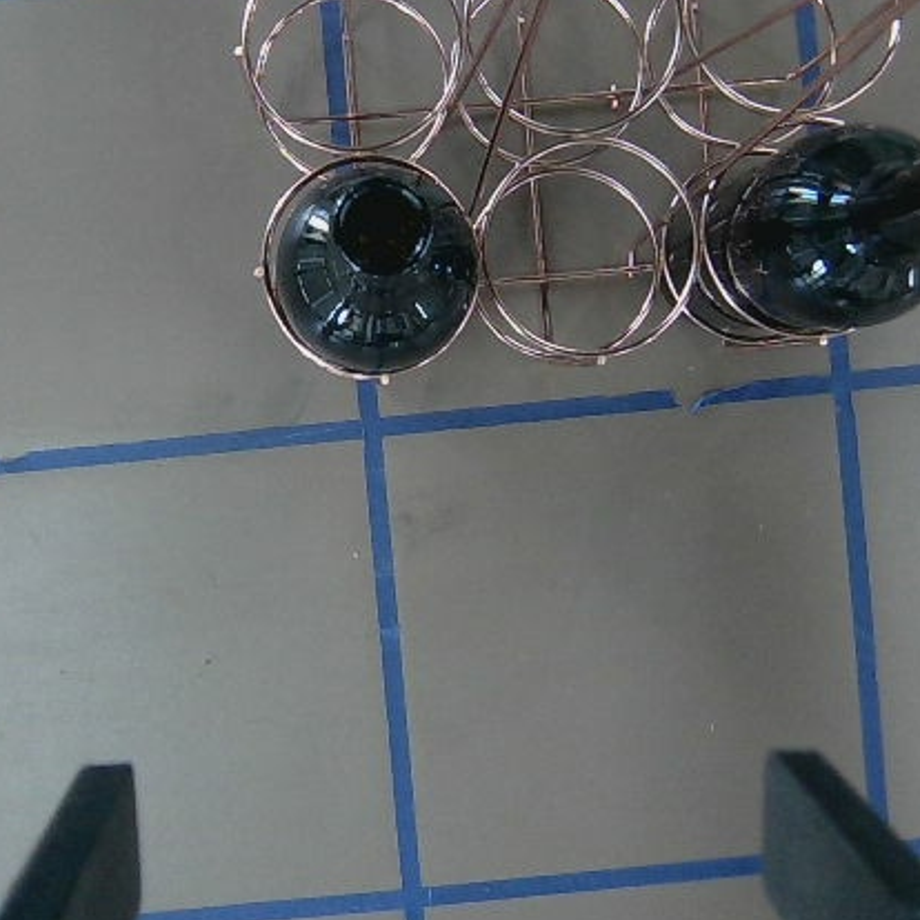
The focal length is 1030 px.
### In gripper coordinates, how is the bottle at (x=843, y=232) offset from the fingertips? In cm, please. Return JSON. Count left and down and forward as positive.
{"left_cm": -14, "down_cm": -10, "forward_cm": 19}

